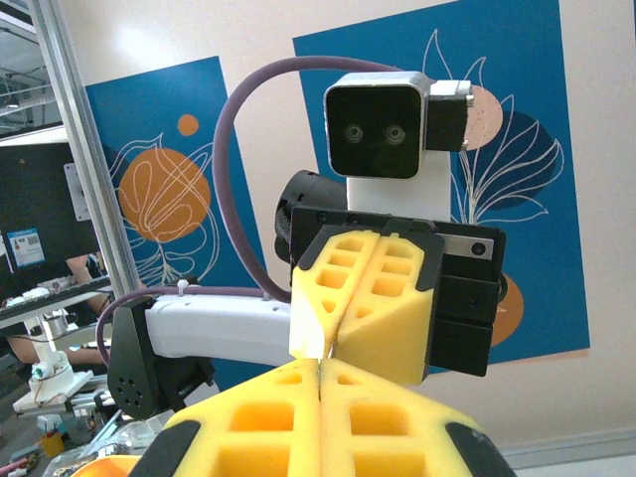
<question>Guess how far the dark screen at pixel (30, 213) is from the lens.
[a] 103 centimeters
[b] 72 centimeters
[c] 208 centimeters
[d] 146 centimeters</question>
<answer>[b]</answer>
<question>What's the camera's distance to the surface at (386, 223)?
[a] 18 centimeters
[b] 9 centimeters</question>
<answer>[a]</answer>
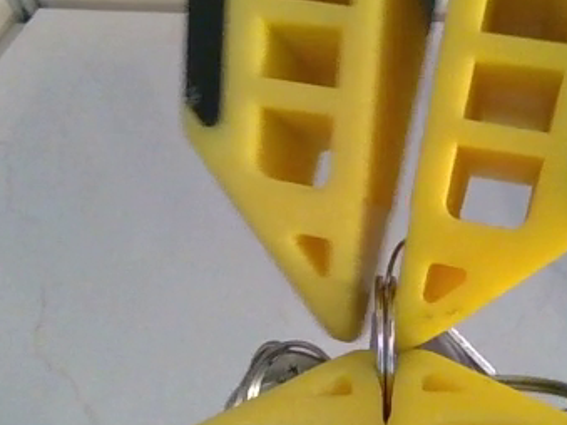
<question>Guess how far the surface at (509, 253) is from the lens.
[a] 6 centimeters
[b] 8 centimeters</question>
<answer>[b]</answer>
<question>What's the camera's distance to the surface at (281, 196)?
[a] 3 centimeters
[b] 9 centimeters
[c] 5 centimeters</question>
<answer>[b]</answer>
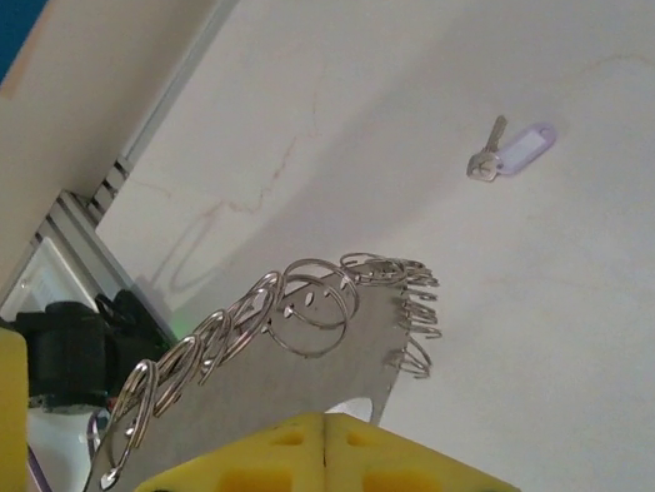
<question>Guess how far the table at pixel (599, 363) is from the lens.
[a] 95 centimeters
[b] 166 centimeters
[c] 31 centimeters
[d] 55 centimeters</question>
<answer>[c]</answer>
<question>What's the camera's distance to the surface at (198, 152)?
[a] 110 centimeters
[b] 55 centimeters</question>
<answer>[b]</answer>
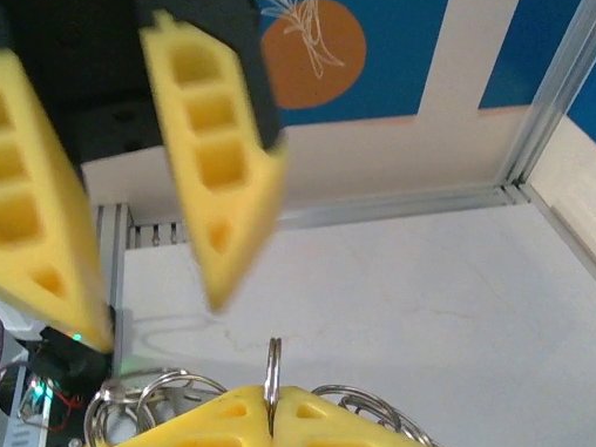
<question>Guess how far the surface at (228, 225) is from the lens.
[a] 5 centimeters
[b] 10 centimeters</question>
<answer>[b]</answer>
<question>What's the camera's distance to the surface at (303, 252)?
[a] 72 centimeters
[b] 34 centimeters</question>
<answer>[a]</answer>
